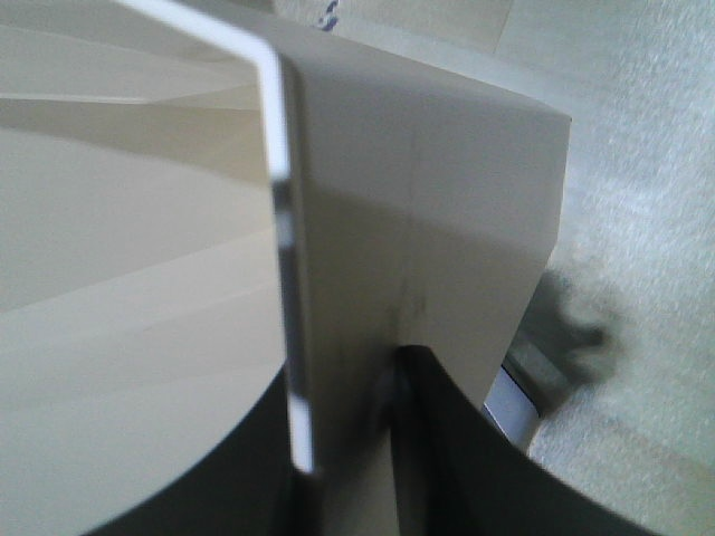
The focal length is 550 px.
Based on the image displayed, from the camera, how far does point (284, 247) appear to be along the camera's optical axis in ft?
0.313

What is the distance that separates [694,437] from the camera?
704 millimetres

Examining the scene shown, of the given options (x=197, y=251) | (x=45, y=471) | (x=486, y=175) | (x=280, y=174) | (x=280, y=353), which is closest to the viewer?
(x=280, y=174)

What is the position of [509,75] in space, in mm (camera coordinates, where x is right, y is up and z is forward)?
(197, 233, 744)

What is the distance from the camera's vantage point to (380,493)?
14.1cm

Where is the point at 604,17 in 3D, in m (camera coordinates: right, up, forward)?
(0.300, 0.289, 0.694)

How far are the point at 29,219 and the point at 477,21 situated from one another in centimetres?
61.4

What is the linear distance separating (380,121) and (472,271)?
0.085m

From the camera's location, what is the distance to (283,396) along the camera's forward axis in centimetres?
9.8

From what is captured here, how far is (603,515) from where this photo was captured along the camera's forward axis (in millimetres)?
69

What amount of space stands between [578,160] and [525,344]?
262 mm

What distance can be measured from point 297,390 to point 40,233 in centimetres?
33.0

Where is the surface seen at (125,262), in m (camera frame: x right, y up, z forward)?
(-0.167, -0.009, 0.392)

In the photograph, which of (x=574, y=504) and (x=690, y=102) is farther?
(x=690, y=102)

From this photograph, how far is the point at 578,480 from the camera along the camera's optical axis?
0.769 m

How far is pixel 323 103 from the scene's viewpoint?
10.0 centimetres

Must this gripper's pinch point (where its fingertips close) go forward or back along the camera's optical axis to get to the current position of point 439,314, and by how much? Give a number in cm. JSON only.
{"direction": "forward", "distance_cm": 4.1}

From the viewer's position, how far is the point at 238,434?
8.9 cm

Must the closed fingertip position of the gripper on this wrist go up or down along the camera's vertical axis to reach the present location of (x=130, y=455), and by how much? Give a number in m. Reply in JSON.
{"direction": "down", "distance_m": 0.069}

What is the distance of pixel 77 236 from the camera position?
1.227 feet

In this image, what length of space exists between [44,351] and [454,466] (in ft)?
1.059

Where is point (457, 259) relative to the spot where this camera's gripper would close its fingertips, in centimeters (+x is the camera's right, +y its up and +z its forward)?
(2.9, 2.7, 5.0)

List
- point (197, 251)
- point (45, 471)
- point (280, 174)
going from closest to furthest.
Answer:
point (280, 174) < point (45, 471) < point (197, 251)

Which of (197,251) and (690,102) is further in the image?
(690,102)

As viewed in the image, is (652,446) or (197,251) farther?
(652,446)

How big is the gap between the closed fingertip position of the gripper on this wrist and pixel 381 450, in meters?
0.025

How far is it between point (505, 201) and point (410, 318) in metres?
0.099
